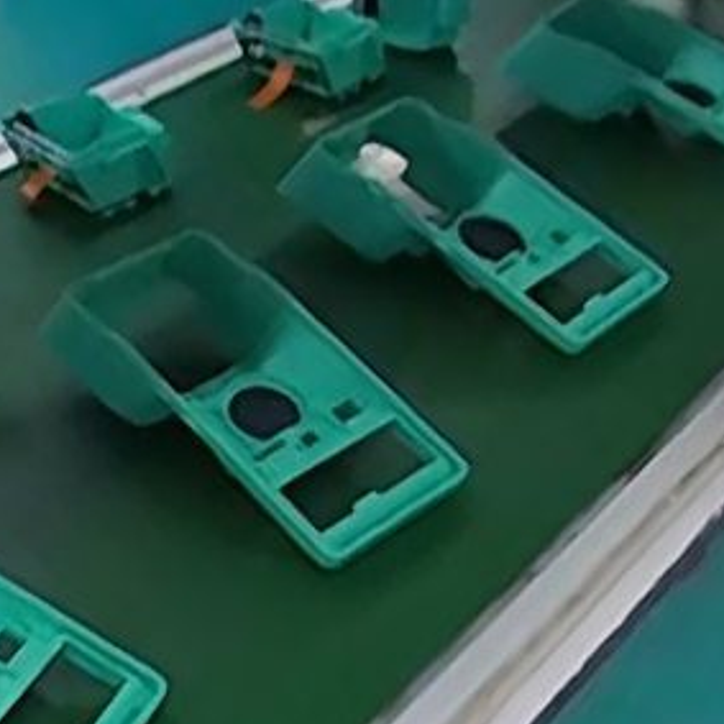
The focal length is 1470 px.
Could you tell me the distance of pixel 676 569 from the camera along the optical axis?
0.549 m

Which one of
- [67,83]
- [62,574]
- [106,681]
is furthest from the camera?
[67,83]

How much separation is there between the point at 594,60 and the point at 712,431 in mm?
302

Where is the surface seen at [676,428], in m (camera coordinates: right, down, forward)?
(0.132, 0.028, 0.629)

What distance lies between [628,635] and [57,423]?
10.46 inches

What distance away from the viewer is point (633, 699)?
0.494 m

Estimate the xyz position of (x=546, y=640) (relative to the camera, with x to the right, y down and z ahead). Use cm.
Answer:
(6.5, 10.0, 52.7)

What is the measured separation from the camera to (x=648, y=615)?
1.738ft

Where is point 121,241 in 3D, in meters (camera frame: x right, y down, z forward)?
(-0.129, -0.064, 0.779)

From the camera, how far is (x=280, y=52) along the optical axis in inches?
36.02

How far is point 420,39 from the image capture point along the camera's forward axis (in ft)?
3.198

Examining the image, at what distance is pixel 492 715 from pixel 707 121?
46.4cm

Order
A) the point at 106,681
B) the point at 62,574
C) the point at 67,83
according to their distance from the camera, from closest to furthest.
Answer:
the point at 106,681 → the point at 62,574 → the point at 67,83

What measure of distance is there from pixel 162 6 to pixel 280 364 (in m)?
0.649

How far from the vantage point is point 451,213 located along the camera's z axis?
0.769 meters

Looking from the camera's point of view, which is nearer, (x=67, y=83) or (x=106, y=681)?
(x=106, y=681)

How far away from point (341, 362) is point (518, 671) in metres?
0.162

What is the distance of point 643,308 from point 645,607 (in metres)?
0.208

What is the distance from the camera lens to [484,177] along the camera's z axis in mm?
761

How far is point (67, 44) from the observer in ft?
4.228

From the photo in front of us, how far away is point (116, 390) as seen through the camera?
609 millimetres

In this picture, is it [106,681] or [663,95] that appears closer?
[106,681]

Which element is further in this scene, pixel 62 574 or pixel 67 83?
pixel 67 83
